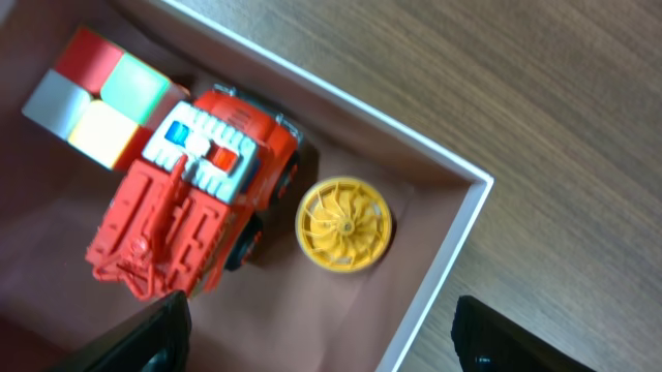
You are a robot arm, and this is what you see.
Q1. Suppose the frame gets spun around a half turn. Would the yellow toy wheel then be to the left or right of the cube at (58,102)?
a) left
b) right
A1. a) left

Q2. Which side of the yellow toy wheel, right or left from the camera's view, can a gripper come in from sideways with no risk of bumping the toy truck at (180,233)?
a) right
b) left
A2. a) right

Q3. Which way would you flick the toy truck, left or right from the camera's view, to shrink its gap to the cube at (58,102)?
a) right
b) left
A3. b) left

